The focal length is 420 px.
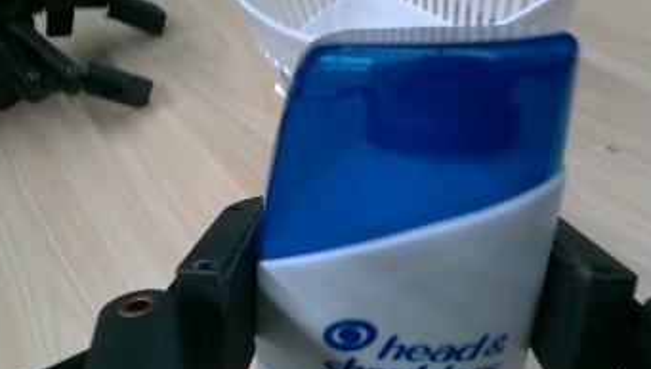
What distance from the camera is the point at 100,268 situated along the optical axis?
0.792ft

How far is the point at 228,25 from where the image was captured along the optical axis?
13.48 inches

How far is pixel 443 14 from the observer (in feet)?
0.858

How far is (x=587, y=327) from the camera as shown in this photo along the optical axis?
67 mm

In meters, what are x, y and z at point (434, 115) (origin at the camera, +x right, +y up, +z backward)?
(0.016, 0.010, -0.062)

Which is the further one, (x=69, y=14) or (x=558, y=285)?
(x=69, y=14)

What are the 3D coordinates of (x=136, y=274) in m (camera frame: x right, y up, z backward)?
(-0.105, -0.050, -0.234)

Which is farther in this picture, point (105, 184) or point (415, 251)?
point (105, 184)

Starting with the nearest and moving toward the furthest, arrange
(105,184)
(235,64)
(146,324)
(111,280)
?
(146,324) < (111,280) < (105,184) < (235,64)

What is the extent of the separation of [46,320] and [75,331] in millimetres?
22

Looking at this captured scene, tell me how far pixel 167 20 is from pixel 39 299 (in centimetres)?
24.5

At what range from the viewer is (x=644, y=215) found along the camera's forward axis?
18.6 cm

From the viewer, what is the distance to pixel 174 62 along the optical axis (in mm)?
333

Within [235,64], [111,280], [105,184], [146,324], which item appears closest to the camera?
[146,324]

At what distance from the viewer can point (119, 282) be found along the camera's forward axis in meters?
0.234

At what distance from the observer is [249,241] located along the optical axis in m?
0.079

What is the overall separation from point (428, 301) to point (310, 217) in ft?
0.081

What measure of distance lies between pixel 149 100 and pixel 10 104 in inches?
5.01

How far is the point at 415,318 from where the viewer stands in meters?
0.070

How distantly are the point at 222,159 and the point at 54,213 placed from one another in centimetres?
11.6

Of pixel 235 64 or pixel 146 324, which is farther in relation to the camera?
pixel 235 64

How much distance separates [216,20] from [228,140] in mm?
135

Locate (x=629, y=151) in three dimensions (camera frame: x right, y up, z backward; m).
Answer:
(0.155, 0.017, -0.205)
